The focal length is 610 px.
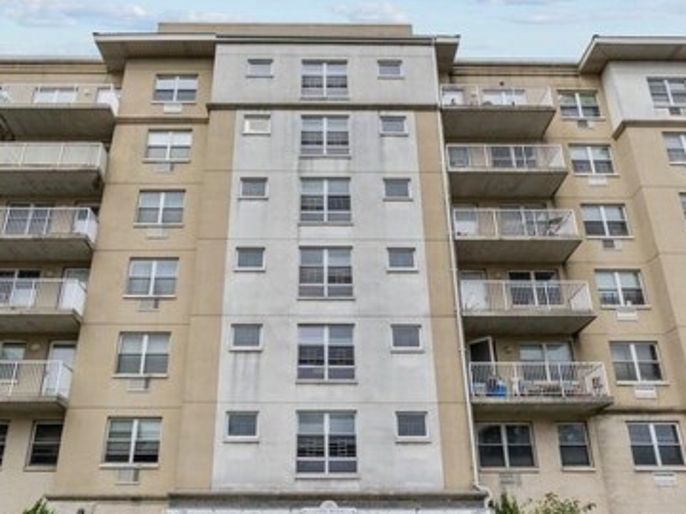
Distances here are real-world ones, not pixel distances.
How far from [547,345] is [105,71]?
20246 mm

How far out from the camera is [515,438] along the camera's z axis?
1937cm

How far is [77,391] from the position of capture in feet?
60.9

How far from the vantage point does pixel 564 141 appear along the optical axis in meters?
24.4

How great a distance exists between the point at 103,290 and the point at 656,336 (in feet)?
61.1

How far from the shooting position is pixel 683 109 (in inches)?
957

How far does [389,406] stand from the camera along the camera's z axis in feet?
59.4

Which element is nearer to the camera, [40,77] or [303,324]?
[303,324]

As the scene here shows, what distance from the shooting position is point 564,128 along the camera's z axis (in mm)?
24743

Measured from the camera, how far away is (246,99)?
23.2 m

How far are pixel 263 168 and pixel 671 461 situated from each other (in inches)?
643

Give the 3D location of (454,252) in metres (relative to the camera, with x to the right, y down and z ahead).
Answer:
(3.72, -0.13, 20.74)

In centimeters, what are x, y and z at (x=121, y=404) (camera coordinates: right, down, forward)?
(-696, 462, 1853)

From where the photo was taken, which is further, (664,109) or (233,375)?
(664,109)

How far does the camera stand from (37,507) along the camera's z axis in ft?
52.0

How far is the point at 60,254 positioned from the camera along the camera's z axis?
825 inches

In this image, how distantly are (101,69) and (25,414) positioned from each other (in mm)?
14199

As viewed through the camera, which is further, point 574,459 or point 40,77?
point 40,77

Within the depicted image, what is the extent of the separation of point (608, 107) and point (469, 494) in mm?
16620

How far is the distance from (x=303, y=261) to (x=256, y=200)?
284 cm

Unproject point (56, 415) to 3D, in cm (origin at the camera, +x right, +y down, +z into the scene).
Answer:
(-919, 509, 1883)
